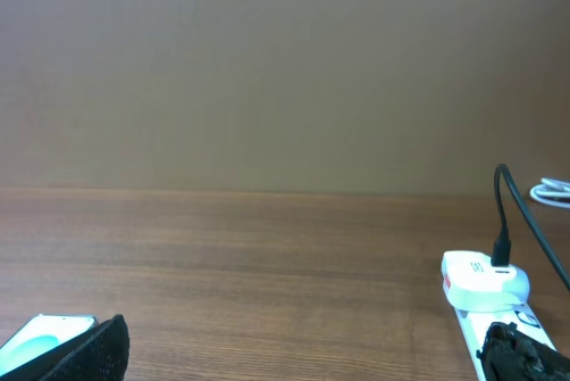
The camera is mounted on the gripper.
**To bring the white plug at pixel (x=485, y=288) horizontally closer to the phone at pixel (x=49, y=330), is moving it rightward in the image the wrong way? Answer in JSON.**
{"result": "yes"}

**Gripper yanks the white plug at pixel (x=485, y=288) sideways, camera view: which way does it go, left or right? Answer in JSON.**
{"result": "left"}

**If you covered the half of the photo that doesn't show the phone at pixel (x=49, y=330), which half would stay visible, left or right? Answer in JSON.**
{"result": "left"}

